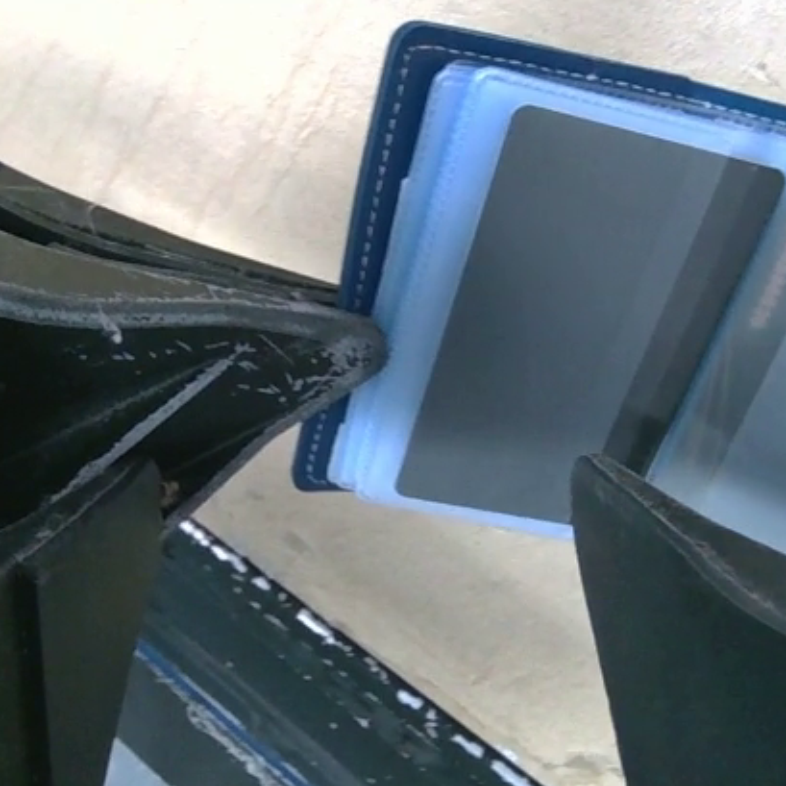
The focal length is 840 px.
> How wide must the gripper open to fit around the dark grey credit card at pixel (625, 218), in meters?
about 0.052 meters
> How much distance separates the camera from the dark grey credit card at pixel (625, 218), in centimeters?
about 15.5 centimeters
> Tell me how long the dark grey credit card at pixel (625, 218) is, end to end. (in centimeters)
about 8.4 centimeters
